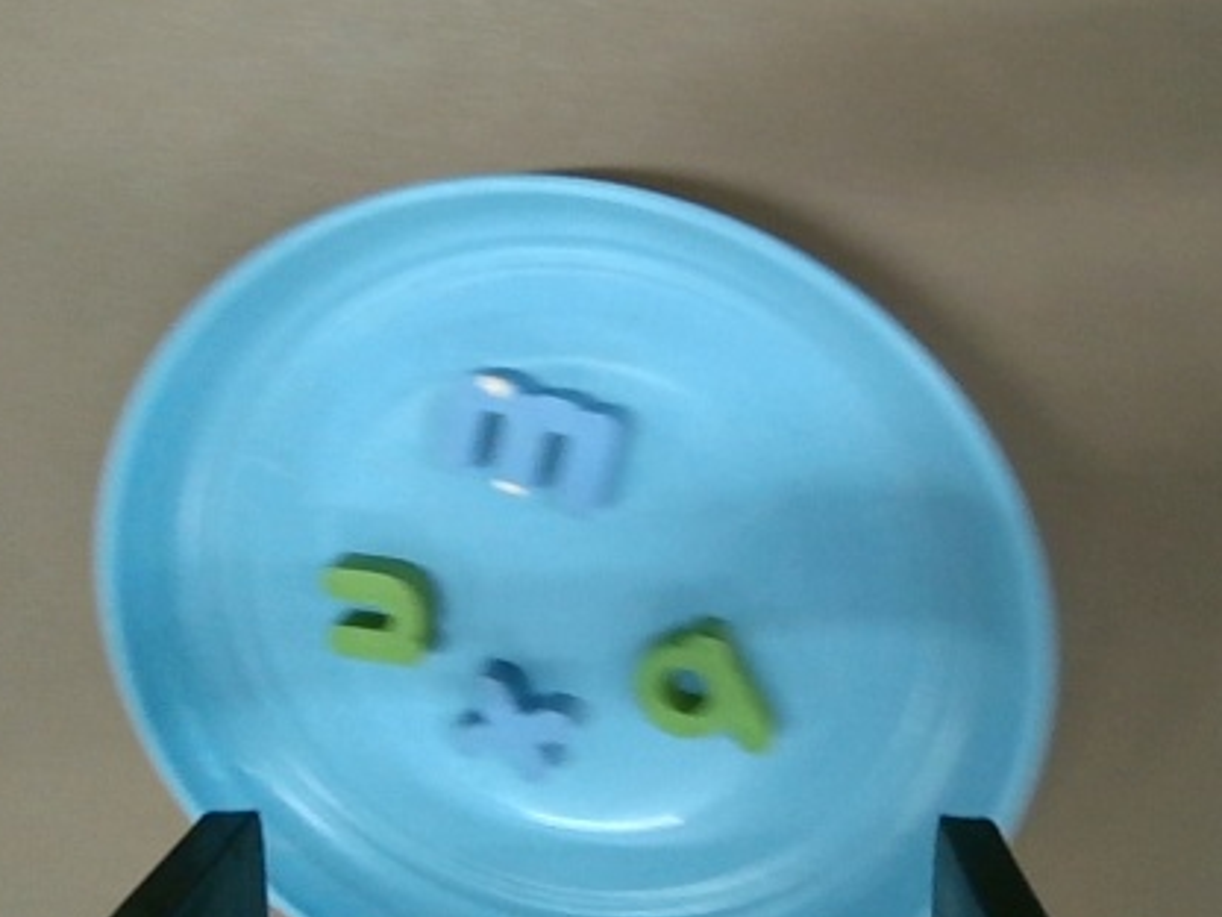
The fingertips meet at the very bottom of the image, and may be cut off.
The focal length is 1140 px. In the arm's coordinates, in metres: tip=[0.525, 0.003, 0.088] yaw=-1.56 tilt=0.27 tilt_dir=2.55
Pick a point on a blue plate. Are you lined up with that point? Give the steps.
Blue plate: at (565, 556)
Where the gripper would land: (686, 611)
Gap right in the picture ≈ -0.026 m
Gap up in the picture ≈ 0.011 m
Picture right, in the arm's axes = (cos(yaw), sin(yaw)) = (cos(-1.56), sin(-1.56)) = (0.011, -1.000)
Picture up, in the arm's axes = (-sin(yaw), cos(yaw)) = (1.000, 0.011)
Move = gap right * picture right + gap up * picture up = -0.026 * (0.011, -1.000) + 0.011 * (1.000, 0.011) = (0.011, 0.026) m
New position = tip + move = (0.525, 0.003) + (0.011, 0.026) = (0.536, 0.029) m
Length of the move = sqrt(0.011^2 + 0.026^2) = 0.028 m
Lined up (within 0.02 m)? 0.028 >= 0.02, so no
